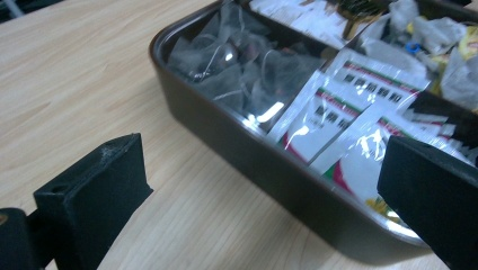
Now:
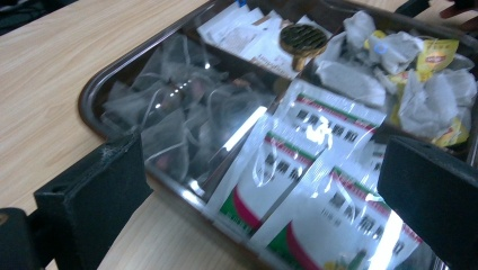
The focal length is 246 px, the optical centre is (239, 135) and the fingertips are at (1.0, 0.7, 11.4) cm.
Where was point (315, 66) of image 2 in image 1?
[360, 41]
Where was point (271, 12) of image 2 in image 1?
out of view
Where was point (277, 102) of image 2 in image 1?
[328, 64]
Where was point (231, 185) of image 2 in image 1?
[282, 131]
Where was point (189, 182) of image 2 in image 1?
[248, 115]
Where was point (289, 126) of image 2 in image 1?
[338, 84]
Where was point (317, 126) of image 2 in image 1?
[364, 87]
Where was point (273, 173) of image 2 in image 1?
[322, 122]
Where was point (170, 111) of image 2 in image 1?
[229, 65]
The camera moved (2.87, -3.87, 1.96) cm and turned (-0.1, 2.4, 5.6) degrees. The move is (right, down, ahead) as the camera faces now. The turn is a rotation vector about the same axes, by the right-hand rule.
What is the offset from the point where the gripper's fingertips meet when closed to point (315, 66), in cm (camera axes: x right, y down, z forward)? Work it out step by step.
Match in image 1: (360, 41)
Lens distortion: small
With the camera's turn undone = (360, 41) rotated by (0.1, -2.4, -5.6) degrees = (338, 32)
Parallax in y = 32 − 66 = -34 px
Pixels from centre = 32 − 135 = -103 px
Depth = (focal length × move down − pixels from centre × move ahead) ÷ parallax = (246 × (-3.87) − (-103) × 1.96) ÷ (-34) = (-952.02 − (-201.88)) ÷ (-34) = -750.14 ÷ (-34) = 22.1 cm
Right of the camera = (x − centre x) × depth ÷ focal length = (315 − 239) × 22.1 ÷ 246 = 6.8 cm
Down from the camera = (y − centre y) × depth ÷ focal length = (66 − 135) × 22.1 ÷ 246 = -6.2 cm
Offset = (right, down, depth) − fingertips = (6.8, -6.2, 22.1) − (1.0, 0.7, 11.4) = (5.8, -6.9, 10.7) cm
Between the fingers? no
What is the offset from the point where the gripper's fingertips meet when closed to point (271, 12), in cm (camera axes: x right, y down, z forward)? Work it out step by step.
Match in image 1: out of view, so can't triangulate
Estimated depth ≈ 30.0 cm
Right of the camera = (x − centre x) × depth ÷ focal length = (271 − 239) × 30.0 ÷ 246 = 3.9 cm
Down from the camera = (y − centre y) × depth ÷ focal length = (12 − 135) × 30.0 ÷ 246 = -15.0 cm
Offset = (right, down, depth) − fingertips = (3.9, -15.0, 30.0) − (1.0, 0.7, 11.4) = (2.9, -15.7, 18.6) cm
Between the fingers? no
